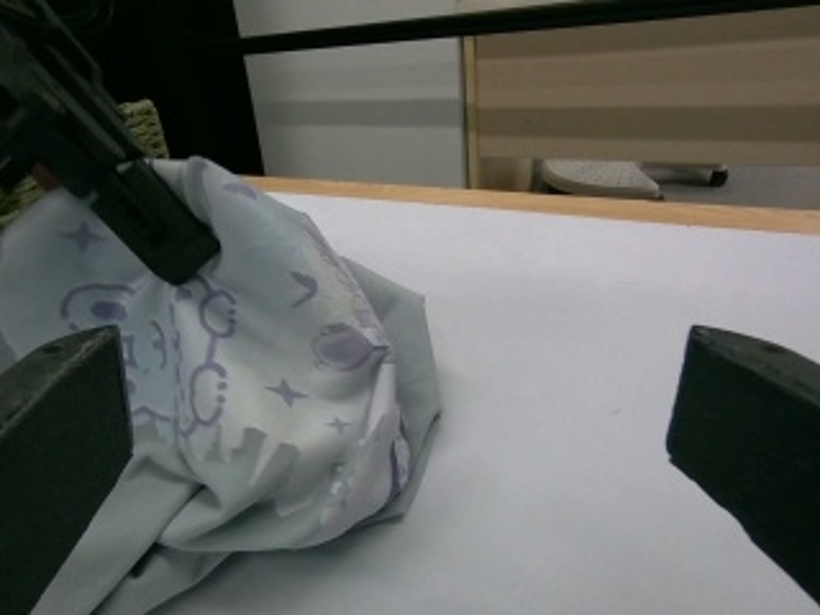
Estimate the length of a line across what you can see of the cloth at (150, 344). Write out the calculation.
Physical size ≈ 12.2 cm
Endpoints: (104, 225), (231, 553)
Apparent size = √((231 − 104)² + (553 − 225)²) = 352 px
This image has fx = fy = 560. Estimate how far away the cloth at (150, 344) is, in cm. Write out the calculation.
Distance from the camera = focal length × physical size ÷ apparent size = 560 × 12.2 ÷ 352 = 19.4 cm
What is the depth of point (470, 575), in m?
0.196
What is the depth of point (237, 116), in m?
1.659
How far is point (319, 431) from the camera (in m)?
0.189
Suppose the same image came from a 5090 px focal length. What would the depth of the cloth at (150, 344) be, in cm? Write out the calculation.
Distance from the camera = focal length × physical size ÷ apparent size = 5090 × 12.2 ÷ 352 = 176.4 cm
